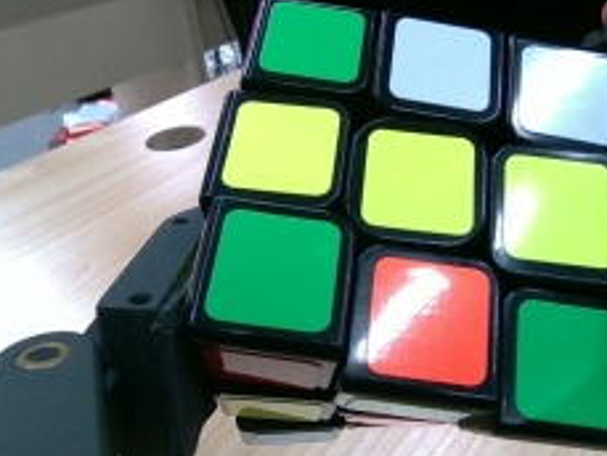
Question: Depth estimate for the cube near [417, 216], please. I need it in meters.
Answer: 0.083 metres

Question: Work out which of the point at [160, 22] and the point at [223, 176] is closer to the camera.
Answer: the point at [223, 176]

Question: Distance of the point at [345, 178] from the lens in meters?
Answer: 0.086 metres

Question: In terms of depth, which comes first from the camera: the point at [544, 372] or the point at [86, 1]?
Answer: the point at [544, 372]

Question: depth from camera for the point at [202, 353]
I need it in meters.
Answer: 0.081 metres

